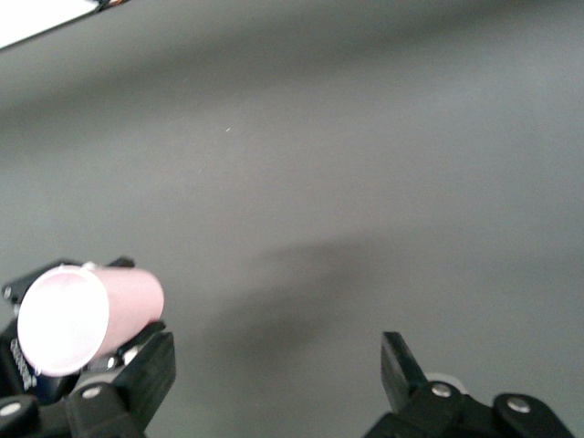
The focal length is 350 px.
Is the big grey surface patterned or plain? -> It is plain, with a soft dark shadow on it.
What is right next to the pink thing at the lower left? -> Black gripper parts.
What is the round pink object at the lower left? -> It is a pink cup.
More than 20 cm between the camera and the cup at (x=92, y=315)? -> Yep.
